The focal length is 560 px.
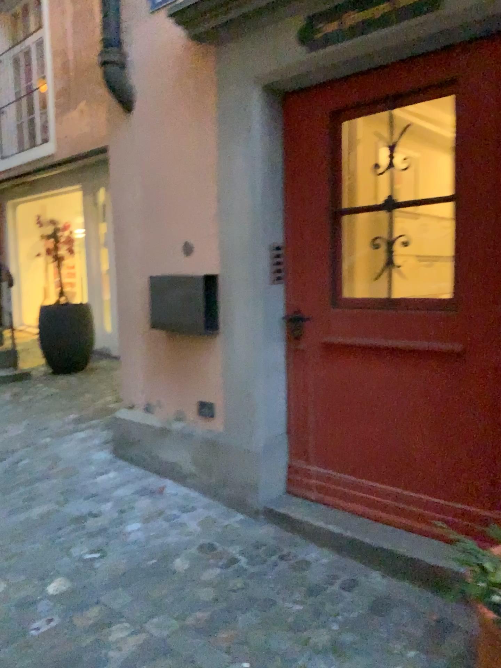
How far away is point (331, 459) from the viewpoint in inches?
101

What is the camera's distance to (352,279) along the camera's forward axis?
3.74 metres

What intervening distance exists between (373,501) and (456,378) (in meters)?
0.67

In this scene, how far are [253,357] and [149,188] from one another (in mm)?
1115

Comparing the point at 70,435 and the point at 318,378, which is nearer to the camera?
the point at 318,378

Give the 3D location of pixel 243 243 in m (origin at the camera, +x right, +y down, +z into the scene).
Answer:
(-0.03, -0.39, 2.55)

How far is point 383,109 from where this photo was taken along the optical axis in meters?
2.28

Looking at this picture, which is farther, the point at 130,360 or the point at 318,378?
the point at 130,360

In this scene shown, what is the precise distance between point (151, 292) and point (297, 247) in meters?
0.81

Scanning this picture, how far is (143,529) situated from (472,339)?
1597mm

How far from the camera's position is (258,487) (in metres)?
2.60

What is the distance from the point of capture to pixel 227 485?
2.71 meters

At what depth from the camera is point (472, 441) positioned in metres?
2.11

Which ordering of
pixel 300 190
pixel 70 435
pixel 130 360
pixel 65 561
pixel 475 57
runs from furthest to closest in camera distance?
pixel 70 435, pixel 130 360, pixel 300 190, pixel 65 561, pixel 475 57

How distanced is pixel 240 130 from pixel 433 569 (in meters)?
1.97

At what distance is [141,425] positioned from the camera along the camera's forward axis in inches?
124

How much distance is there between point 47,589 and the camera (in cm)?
203

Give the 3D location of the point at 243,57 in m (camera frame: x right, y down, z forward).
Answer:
(-0.03, -1.20, 2.47)

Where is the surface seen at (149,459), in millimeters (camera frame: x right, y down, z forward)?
(-558, 735, 3084)

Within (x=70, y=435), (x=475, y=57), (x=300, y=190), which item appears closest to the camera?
(x=475, y=57)

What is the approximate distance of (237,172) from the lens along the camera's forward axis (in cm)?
254

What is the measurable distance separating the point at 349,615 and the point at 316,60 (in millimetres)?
2096

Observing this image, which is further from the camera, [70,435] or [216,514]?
[70,435]
